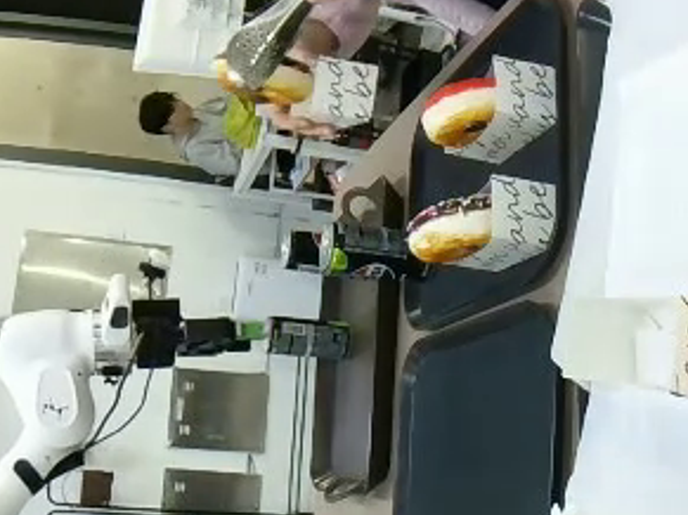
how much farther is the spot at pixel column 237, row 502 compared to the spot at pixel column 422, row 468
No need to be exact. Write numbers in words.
two hundred thirty-five centimetres
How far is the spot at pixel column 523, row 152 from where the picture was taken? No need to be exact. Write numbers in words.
sixty-nine centimetres
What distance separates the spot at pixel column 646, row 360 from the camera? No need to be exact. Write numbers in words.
forty-two centimetres
